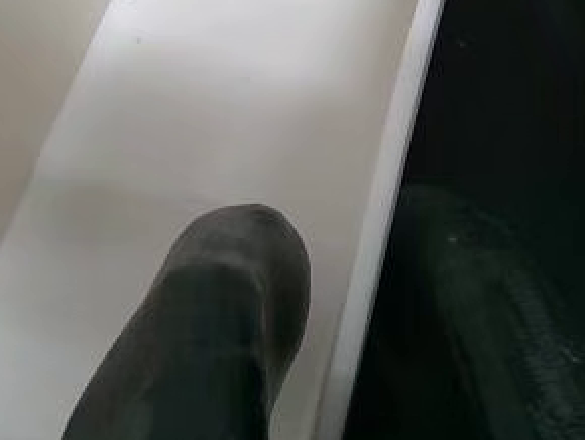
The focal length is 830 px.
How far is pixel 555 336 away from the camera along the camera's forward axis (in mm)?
66

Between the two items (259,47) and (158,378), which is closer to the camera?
(158,378)

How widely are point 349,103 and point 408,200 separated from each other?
0.05 m

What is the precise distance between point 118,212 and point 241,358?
0.252ft

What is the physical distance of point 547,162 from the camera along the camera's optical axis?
0.13 meters

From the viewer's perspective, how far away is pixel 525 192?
12.3cm

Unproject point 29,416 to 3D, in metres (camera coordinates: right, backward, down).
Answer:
(-0.038, -0.117, 0.028)

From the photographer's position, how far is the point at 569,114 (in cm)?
13.0

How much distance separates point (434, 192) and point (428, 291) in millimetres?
18

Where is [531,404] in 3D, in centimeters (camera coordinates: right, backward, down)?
(1.7, -6.2, 1.4)

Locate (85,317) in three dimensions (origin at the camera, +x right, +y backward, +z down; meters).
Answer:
(-0.031, -0.122, 0.014)

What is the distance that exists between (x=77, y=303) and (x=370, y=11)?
0.07 m

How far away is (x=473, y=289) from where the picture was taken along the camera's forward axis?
71 mm

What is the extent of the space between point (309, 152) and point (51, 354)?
0.05 meters

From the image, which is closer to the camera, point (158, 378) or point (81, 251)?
point (158, 378)

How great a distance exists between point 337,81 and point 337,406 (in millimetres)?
80

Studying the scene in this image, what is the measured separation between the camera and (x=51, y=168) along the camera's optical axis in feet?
0.46

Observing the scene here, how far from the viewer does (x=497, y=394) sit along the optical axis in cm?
6.4

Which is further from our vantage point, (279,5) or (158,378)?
(279,5)

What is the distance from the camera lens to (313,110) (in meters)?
0.14

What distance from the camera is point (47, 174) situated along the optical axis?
0.14 meters
